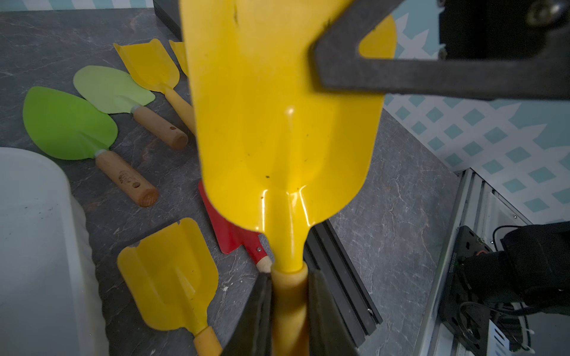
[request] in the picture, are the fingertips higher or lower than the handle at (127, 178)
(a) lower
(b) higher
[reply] (a) lower
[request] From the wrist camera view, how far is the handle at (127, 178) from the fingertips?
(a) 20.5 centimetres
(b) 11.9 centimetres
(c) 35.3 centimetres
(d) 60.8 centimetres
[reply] (a) 20.5 centimetres
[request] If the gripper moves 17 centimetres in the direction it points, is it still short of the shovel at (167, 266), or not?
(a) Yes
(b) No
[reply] (b) No
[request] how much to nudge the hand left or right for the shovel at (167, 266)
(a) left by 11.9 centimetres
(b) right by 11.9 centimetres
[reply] (a) left by 11.9 centimetres
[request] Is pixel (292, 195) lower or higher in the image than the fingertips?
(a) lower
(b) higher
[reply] (b) higher
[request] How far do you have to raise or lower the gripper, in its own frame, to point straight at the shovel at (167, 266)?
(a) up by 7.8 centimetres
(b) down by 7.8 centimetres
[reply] (b) down by 7.8 centimetres
